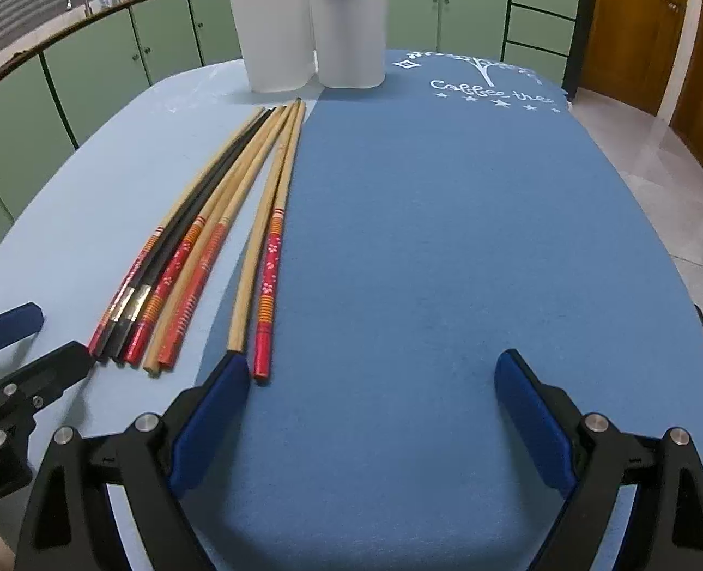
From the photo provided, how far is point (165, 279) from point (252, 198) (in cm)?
7.0

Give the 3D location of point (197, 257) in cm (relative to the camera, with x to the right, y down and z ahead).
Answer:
(-7.7, -1.3, 15.4)

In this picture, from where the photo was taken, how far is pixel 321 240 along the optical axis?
160mm

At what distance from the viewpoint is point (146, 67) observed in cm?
113.6

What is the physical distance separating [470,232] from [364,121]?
0.442ft

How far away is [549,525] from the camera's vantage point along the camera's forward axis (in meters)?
0.076

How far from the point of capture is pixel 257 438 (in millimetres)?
106

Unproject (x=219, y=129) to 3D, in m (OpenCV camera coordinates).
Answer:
(-0.114, -0.130, 0.247)

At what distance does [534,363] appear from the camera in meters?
0.114

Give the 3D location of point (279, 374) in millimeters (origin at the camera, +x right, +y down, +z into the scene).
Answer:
(-27, 33, 120)

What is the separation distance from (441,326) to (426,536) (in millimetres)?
80

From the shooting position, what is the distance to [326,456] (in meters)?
0.101

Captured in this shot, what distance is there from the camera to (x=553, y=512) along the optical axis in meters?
0.079

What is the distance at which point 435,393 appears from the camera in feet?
0.368

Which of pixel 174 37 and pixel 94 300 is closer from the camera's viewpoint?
pixel 94 300

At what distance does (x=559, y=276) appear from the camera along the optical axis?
0.450 feet

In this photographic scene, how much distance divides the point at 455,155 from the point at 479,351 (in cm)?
13.7

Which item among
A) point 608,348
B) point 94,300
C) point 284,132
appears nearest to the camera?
point 608,348

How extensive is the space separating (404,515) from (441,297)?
0.087m

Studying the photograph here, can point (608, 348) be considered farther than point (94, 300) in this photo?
No

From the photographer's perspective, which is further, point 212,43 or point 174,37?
point 212,43

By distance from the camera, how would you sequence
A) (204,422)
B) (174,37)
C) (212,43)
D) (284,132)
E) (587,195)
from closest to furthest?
(204,422) → (587,195) → (284,132) → (174,37) → (212,43)

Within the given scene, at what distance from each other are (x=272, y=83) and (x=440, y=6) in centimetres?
169.5
